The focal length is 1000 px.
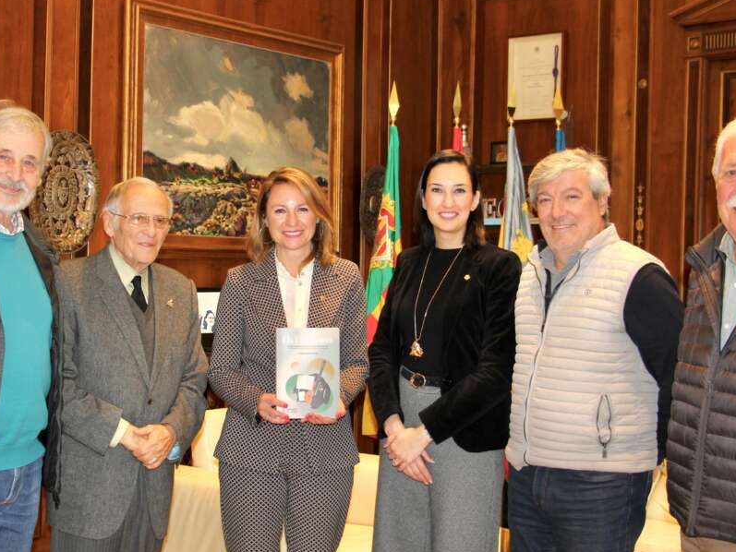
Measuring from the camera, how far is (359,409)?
6227 mm

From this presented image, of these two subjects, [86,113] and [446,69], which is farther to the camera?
[446,69]

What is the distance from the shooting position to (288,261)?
9.80ft

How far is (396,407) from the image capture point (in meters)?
2.90

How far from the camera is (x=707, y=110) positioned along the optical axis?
5.94m

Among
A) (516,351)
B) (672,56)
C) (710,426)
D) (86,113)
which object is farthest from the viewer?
(672,56)

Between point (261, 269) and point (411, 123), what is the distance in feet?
12.6

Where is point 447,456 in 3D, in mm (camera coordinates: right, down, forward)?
(222, 505, 2796)

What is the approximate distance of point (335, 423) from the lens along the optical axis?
9.58 feet

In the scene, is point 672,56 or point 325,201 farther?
point 672,56

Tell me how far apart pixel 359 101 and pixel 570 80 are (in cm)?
138

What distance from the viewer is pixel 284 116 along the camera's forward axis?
227 inches

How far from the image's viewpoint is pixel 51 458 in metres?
2.63

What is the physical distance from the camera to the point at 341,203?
615 centimetres

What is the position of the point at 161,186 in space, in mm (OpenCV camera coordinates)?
(-1060, -462, 5092)

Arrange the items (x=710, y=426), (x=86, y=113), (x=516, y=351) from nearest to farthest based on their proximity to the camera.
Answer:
(x=710, y=426)
(x=516, y=351)
(x=86, y=113)

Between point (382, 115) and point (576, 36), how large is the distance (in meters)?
1.35

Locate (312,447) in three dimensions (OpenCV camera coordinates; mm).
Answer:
(-158, 489, 2847)

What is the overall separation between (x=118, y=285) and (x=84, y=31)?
2.37 metres

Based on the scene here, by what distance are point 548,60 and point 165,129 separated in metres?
2.72

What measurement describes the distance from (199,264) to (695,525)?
356 centimetres

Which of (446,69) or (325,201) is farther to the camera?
(446,69)

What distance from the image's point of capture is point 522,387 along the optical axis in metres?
2.67
